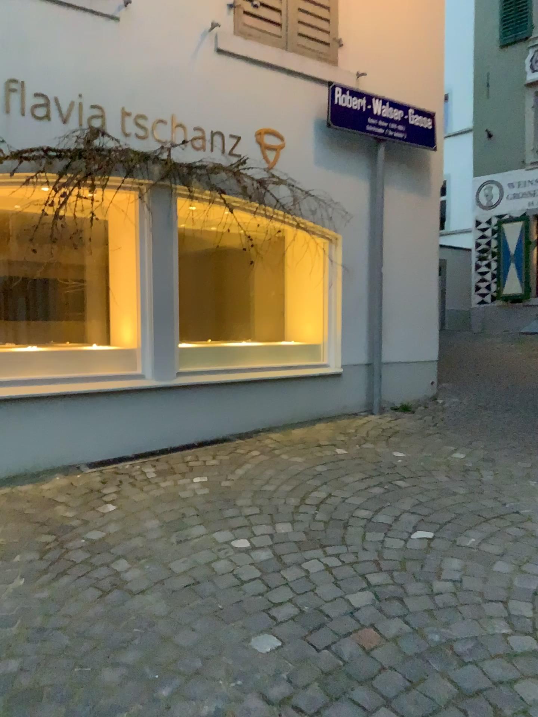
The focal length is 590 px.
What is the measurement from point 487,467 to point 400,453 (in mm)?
542

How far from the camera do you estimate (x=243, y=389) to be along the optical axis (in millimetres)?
4535

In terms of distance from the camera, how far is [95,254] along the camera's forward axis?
12.6ft

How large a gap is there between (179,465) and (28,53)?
2.61 meters

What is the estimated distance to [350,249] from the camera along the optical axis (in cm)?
498

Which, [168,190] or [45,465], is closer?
[45,465]

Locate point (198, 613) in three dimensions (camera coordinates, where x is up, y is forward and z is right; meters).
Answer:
(-0.95, 2.16, -0.25)

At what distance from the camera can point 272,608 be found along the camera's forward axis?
2.18 m

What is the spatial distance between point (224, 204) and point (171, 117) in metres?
0.67

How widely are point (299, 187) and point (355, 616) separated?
11.2ft

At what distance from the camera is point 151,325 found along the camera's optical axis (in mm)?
4117

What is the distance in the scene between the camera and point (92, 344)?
403 centimetres

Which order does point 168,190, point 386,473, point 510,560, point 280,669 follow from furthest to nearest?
point 168,190 → point 386,473 → point 510,560 → point 280,669

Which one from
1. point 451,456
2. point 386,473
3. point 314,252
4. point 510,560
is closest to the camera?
point 510,560

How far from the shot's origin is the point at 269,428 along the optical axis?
4547mm

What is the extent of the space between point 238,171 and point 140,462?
2191 mm

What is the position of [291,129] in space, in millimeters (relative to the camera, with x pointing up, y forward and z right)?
(1749, 4688, 186)

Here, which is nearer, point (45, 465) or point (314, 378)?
point (45, 465)

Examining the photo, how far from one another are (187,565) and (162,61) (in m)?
3.25

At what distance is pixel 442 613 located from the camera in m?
2.10

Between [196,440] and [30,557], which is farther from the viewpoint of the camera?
[196,440]

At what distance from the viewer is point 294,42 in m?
4.63

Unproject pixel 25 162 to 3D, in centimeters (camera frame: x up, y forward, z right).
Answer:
(106, 336, -137)
